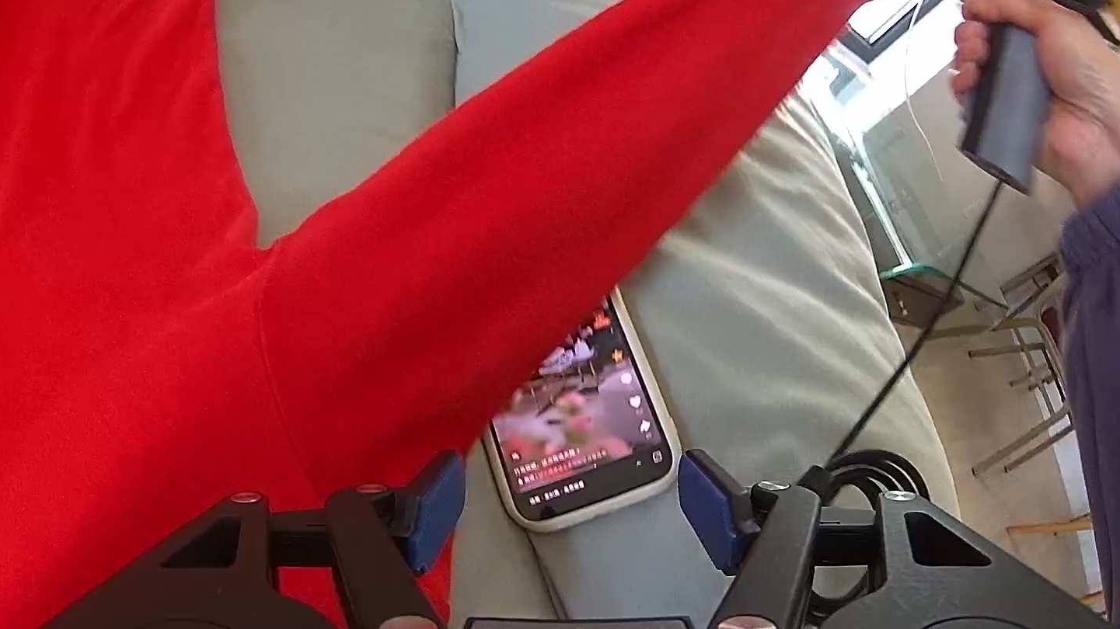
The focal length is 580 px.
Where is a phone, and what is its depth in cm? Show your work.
Position in the image: (584, 442)
Endpoints: (487, 454), (656, 383)
Span in the image = sqrt((656 - 487)^2 + (454 - 383)^2) = 183 px
True span ≈ 8.3 cm
Depth = focal length * true span / span in the image = 580 * 8.3 / 183 = 26.3 cm
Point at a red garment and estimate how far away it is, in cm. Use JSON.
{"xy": [144, 365], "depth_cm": 16.9}
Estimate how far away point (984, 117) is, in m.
0.181
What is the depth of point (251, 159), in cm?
25.3
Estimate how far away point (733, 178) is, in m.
0.339
